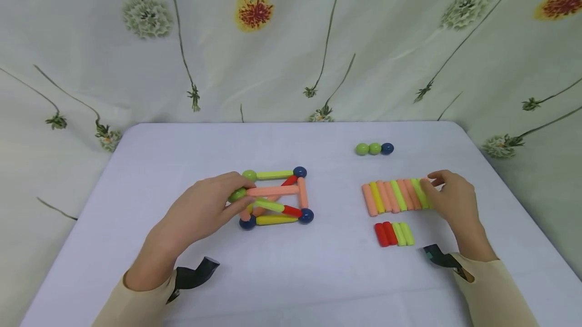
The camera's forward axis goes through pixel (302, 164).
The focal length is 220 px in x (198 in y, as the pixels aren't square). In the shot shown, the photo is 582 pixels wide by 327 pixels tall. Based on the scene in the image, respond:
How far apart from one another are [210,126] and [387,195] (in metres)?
0.52

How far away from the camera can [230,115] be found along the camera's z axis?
62.1 cm

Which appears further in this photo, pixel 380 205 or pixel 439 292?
pixel 380 205

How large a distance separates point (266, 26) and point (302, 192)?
1.235 ft

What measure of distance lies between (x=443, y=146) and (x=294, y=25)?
538 mm

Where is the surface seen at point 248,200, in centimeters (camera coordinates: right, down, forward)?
(-8.4, 6.3, 34.3)

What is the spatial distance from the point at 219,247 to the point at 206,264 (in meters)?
0.10

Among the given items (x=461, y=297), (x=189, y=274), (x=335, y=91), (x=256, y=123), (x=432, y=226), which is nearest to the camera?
(x=189, y=274)

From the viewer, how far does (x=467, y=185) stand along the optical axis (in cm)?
41.8

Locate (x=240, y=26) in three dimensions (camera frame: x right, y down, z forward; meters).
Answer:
(-0.117, -0.288, 0.414)

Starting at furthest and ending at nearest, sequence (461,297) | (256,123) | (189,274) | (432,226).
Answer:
(256,123)
(432,226)
(461,297)
(189,274)

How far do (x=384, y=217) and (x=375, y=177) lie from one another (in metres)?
0.12

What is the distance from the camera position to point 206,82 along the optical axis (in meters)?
0.53

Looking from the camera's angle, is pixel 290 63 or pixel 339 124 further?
pixel 339 124

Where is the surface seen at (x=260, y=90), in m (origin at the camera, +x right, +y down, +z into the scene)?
(-0.104, -0.201, 0.544)

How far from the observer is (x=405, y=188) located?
53.0cm

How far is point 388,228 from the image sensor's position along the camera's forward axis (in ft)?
1.53

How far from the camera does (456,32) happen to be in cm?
46.8

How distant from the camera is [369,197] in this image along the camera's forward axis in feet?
1.69

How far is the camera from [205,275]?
32.2 cm

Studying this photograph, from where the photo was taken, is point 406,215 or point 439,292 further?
point 406,215

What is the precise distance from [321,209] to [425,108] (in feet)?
1.60

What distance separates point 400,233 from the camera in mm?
466
